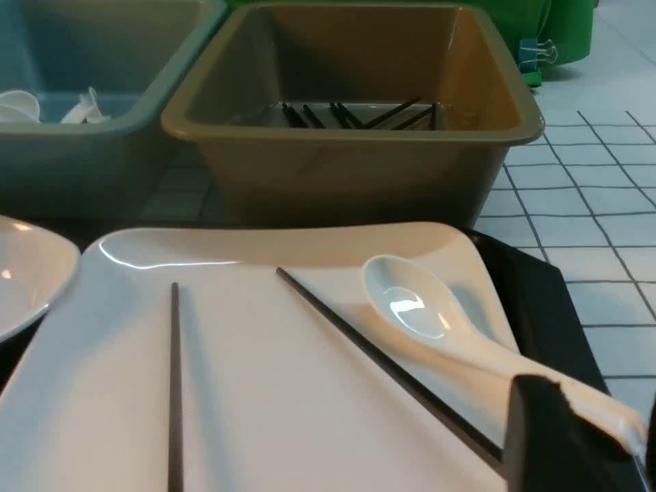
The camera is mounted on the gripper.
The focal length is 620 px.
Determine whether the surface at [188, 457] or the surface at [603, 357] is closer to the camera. the surface at [188, 457]
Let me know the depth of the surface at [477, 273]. 0.347 metres
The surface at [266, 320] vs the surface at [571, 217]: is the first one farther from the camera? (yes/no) no
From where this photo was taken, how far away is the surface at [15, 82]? 0.612 metres
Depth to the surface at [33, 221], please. 0.440 metres
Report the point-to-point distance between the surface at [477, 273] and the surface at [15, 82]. 0.490 metres
